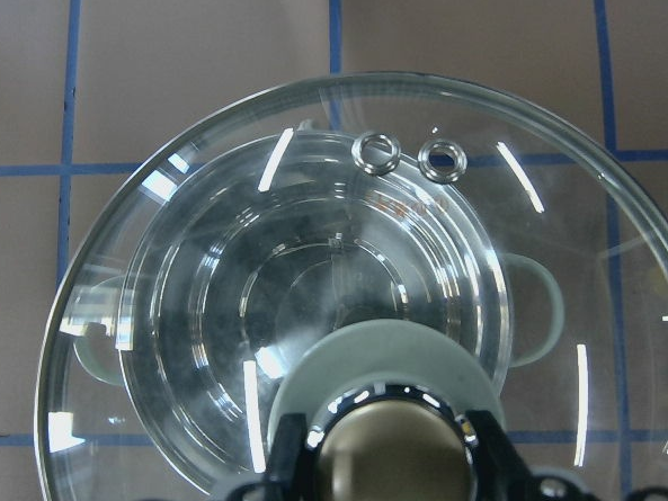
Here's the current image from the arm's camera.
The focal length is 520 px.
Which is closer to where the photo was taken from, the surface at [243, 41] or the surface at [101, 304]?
the surface at [101, 304]
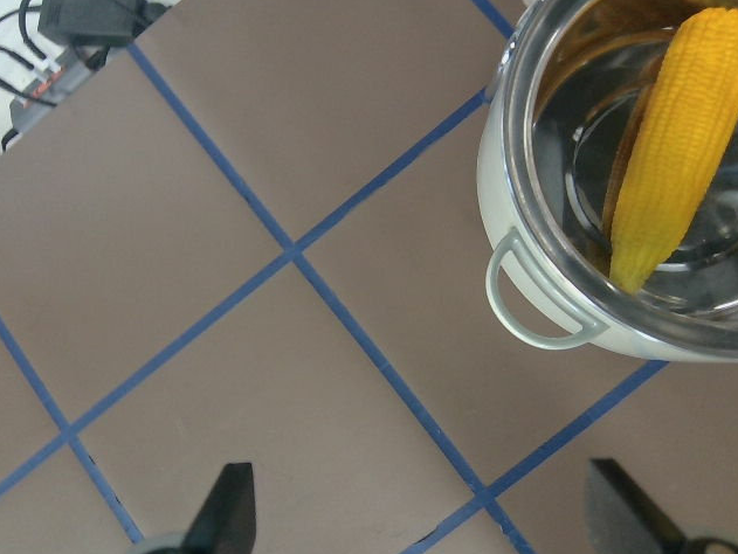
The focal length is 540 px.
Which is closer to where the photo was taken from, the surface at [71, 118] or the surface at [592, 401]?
the surface at [592, 401]
